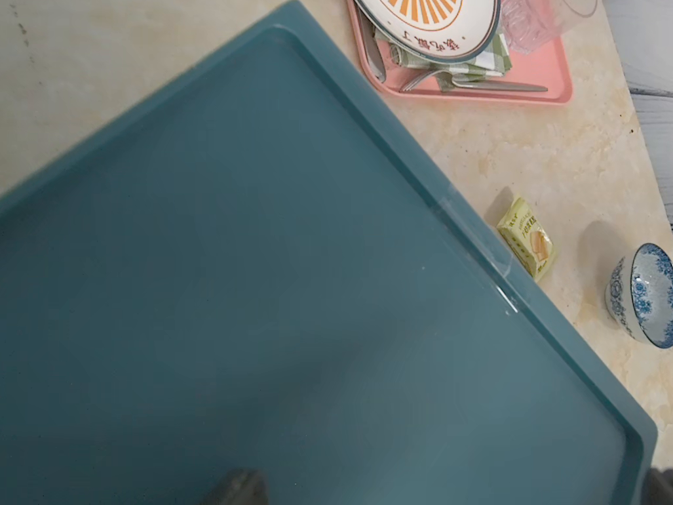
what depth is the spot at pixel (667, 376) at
Close to 0.515 m.
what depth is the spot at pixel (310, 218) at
Close to 0.122 m.
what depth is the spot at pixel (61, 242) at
Close to 0.102 m.
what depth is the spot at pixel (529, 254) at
Close to 0.431 m.
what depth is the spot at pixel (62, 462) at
Close to 0.097 m.
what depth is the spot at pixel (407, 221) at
Close to 0.132 m.
